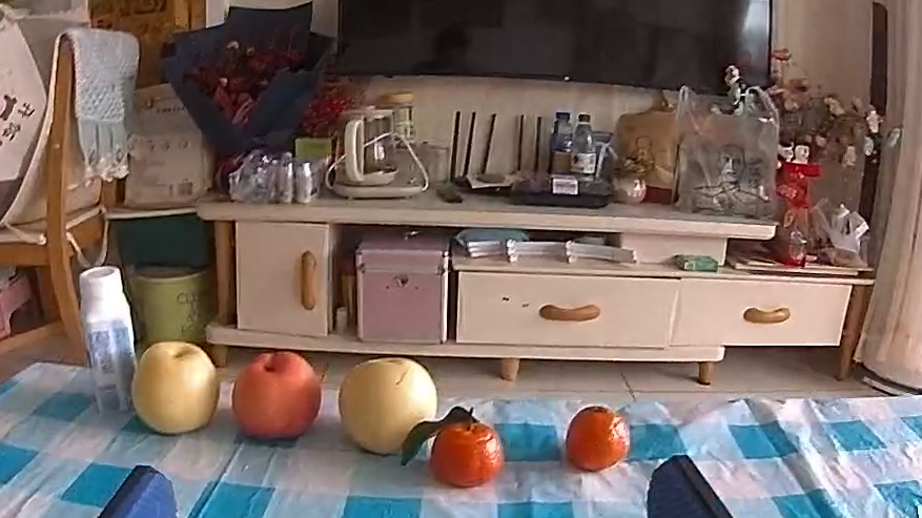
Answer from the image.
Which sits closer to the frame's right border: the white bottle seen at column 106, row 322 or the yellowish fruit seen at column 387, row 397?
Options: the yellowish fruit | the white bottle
the yellowish fruit
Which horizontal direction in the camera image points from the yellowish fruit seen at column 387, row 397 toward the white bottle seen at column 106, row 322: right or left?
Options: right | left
left
